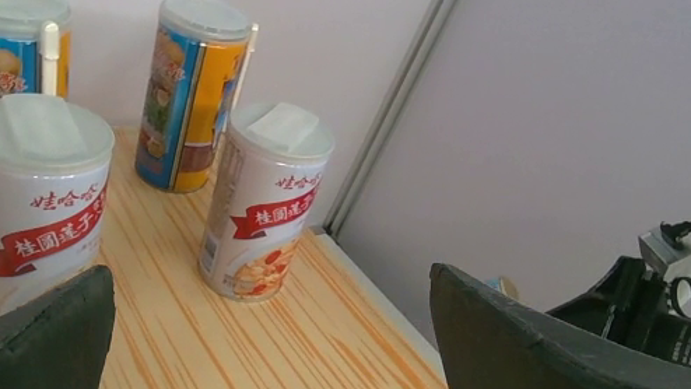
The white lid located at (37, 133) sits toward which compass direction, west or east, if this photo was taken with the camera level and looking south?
east
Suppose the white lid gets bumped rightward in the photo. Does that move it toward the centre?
yes
